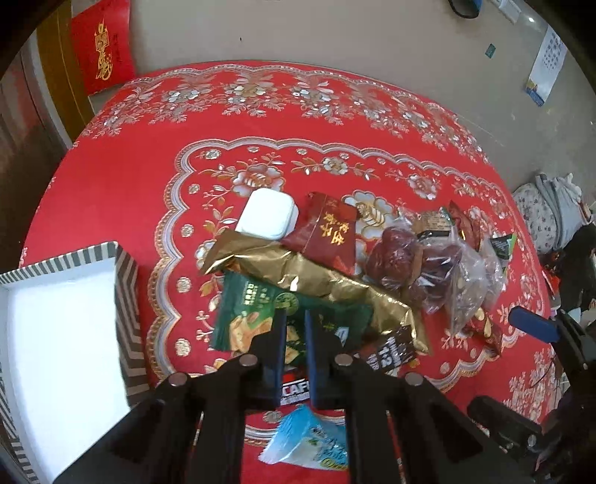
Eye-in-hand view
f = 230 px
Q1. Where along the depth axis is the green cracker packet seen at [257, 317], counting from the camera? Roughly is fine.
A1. approx. 13 centimetres

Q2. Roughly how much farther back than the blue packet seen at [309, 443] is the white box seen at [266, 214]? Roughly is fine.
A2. approx. 6 centimetres

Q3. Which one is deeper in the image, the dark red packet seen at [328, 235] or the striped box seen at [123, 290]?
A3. the dark red packet

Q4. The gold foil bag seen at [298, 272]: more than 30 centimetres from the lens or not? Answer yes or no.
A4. no

